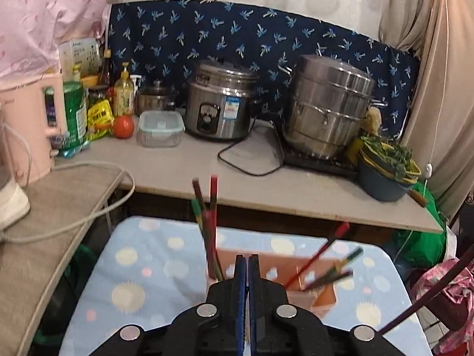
Operator: For a two-finger grasp, how wide is the rice cooker @ x=220, y=106?
Robot: Approximately 225 mm.
Operator: If you measured straight from the steel steamer pot @ x=329, y=104 to the counter @ x=174, y=161 with a ruler, what would you get?
Robot: Approximately 491 mm.
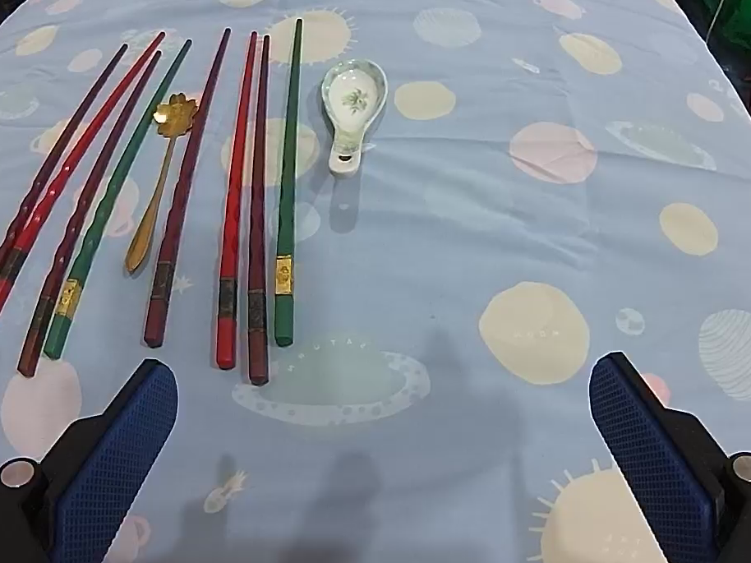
Operator: For a two-finger grasp, how wide is the white ceramic spoon @ x=352, y=104?
Robot: Approximately 30 mm.
Operator: If you measured straight from the gold flower-headed spoon @ x=160, y=171 to the table @ x=711, y=245 with a ruler, what would you get?
Robot: Approximately 298 mm.
